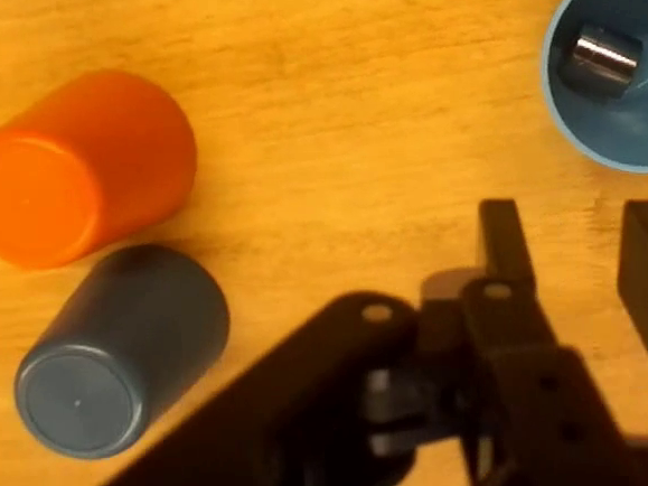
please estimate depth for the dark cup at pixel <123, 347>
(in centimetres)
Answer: 32.4
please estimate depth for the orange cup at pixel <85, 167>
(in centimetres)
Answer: 30.8
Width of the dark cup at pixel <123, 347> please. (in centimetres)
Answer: 6.2
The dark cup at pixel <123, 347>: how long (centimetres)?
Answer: 10.5
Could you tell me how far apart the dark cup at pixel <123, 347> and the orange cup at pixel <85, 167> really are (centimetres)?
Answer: 7.3
